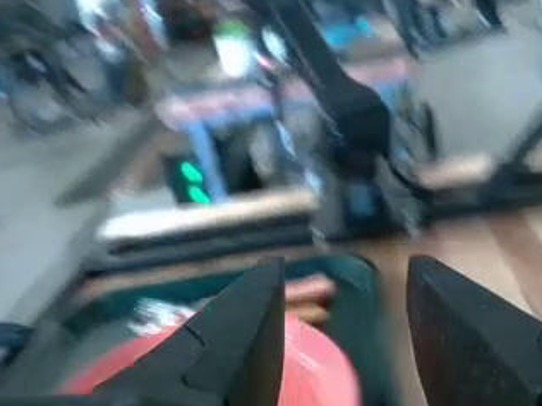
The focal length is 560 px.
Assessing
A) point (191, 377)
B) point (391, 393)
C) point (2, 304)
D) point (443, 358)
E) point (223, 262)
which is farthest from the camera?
point (2, 304)

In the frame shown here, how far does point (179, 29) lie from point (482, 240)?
15.876ft

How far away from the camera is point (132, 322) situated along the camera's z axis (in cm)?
62.1

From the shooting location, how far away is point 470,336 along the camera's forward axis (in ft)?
0.246

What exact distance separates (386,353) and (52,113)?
546.2cm

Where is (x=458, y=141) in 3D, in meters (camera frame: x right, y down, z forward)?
(0.934, -0.307, 2.695)

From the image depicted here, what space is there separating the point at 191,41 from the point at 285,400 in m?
4.985

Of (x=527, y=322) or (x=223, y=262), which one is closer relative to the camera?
(x=527, y=322)

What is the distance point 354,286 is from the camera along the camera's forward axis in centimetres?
57.4

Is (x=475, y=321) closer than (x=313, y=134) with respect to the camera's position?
Yes

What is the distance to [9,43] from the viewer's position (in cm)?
500.5

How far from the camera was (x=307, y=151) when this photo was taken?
67.0cm

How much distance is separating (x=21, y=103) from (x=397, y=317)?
552.9cm

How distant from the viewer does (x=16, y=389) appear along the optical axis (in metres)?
0.535

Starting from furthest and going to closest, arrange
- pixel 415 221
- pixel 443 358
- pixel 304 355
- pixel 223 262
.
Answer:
pixel 223 262 → pixel 415 221 → pixel 304 355 → pixel 443 358

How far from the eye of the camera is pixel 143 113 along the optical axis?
5.421 metres

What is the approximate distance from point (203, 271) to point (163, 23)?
4735mm

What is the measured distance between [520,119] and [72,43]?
397.8cm

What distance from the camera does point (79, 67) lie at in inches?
203.17

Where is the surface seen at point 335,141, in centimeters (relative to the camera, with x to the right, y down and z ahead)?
(7.2, -6.9, 61.1)

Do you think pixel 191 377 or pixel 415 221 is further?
pixel 415 221

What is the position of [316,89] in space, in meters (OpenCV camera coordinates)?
(0.053, -0.129, 0.626)

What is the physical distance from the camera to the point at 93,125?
5.536 metres
